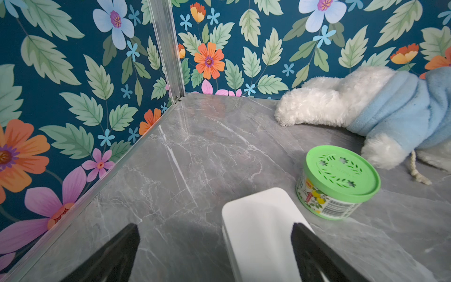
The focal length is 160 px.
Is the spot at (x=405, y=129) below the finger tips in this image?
No.
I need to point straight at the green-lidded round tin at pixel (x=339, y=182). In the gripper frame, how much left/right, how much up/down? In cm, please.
Aligning the claw with the green-lidded round tin at pixel (x=339, y=182) in the end effector's frame takes 12.6 cm to the right and 2.1 cm down.
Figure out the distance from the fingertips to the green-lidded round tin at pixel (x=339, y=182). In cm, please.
It measures 14.4 cm.
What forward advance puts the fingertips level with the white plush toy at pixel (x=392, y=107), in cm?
Still 14.9 cm.
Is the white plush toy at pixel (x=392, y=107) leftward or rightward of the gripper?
It's right for the white plush toy at pixel (x=392, y=107).
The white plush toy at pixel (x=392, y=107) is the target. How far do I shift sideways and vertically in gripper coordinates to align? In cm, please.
To line the gripper up with the white plush toy at pixel (x=392, y=107) in its own frame, it should move 23.9 cm to the right and 3.1 cm up.
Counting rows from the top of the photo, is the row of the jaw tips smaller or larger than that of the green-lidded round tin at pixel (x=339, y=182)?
The row number is larger for the jaw tips.
